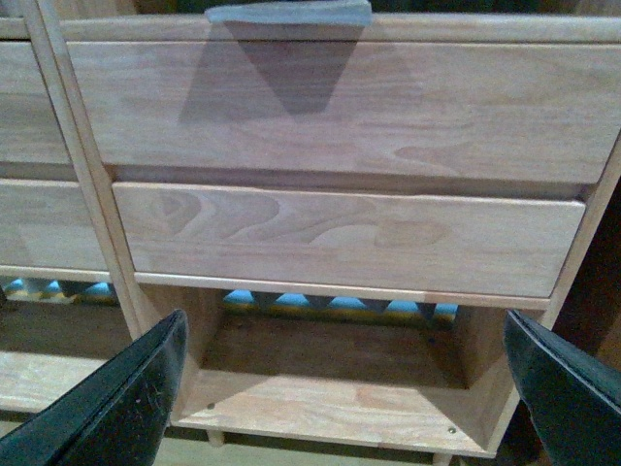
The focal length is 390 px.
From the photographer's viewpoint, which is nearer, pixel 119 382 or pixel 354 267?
pixel 119 382

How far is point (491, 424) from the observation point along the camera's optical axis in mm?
624

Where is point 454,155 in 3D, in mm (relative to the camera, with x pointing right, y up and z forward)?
(149, 85, 400)

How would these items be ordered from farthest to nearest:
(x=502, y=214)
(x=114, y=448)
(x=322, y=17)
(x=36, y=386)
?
(x=36, y=386)
(x=502, y=214)
(x=322, y=17)
(x=114, y=448)

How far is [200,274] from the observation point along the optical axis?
1.762ft

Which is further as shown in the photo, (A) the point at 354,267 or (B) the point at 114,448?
(A) the point at 354,267

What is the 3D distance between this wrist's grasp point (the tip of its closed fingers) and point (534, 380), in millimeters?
46

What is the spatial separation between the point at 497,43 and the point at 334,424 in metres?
0.621

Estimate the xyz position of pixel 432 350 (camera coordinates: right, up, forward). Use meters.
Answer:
(0.252, -0.235, 0.797)

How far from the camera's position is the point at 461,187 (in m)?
0.422

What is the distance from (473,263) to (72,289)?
0.849m

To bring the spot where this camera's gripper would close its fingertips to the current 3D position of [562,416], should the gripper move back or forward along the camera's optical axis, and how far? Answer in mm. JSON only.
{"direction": "back", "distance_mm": 20}

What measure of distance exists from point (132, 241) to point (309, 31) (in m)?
0.352

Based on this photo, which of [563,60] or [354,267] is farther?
[354,267]

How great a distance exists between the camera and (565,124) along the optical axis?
0.372 m

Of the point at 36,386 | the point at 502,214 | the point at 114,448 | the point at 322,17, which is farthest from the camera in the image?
the point at 36,386

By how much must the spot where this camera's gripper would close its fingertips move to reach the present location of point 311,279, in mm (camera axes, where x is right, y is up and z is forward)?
(-6, -33, 414)

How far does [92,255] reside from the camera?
54.6 centimetres

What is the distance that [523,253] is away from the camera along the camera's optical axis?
1.490ft

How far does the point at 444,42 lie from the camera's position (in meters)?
0.342

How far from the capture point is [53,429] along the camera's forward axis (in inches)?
2.43

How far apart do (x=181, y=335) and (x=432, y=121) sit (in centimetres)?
35.5

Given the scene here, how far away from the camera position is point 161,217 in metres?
0.492

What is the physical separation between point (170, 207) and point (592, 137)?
467 mm

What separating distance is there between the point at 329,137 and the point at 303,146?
30mm

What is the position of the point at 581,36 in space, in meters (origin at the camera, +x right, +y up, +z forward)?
(0.234, 0.173, 0.330)

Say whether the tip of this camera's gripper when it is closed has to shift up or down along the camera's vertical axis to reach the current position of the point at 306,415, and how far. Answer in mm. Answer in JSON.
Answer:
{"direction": "down", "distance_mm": 298}
